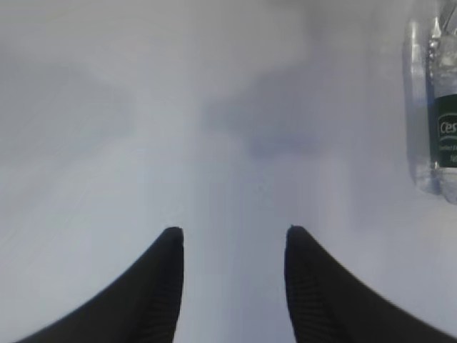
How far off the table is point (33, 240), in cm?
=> Approx. 0.0 cm
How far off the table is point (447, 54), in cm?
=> Approx. 1.8 cm
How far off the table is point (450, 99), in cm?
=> Approx. 3.1 cm
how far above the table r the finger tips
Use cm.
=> Approx. 13.8 cm
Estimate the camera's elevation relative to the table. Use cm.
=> Approx. 25.6 cm
